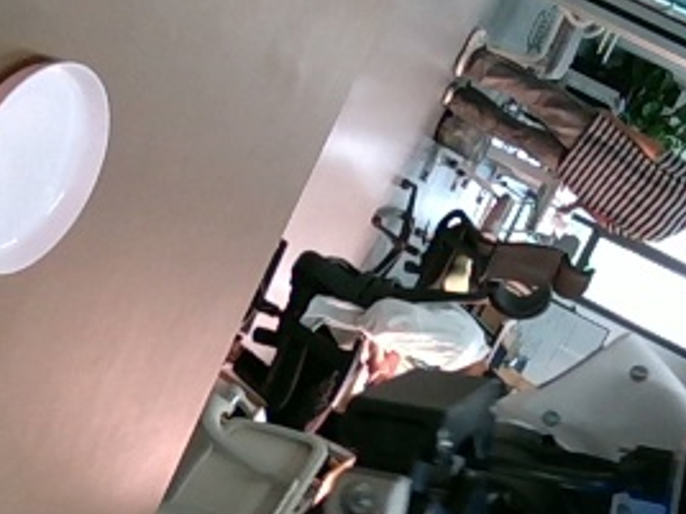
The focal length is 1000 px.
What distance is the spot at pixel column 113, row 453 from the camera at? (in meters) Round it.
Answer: 1.34 meters
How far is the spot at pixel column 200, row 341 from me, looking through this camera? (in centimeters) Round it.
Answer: 146 centimeters
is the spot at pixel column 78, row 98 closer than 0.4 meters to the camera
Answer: No
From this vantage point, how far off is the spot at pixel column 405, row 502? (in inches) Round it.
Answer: 12 inches
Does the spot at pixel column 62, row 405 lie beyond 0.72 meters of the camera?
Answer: Yes
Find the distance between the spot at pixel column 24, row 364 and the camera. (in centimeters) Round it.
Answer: 101 centimeters
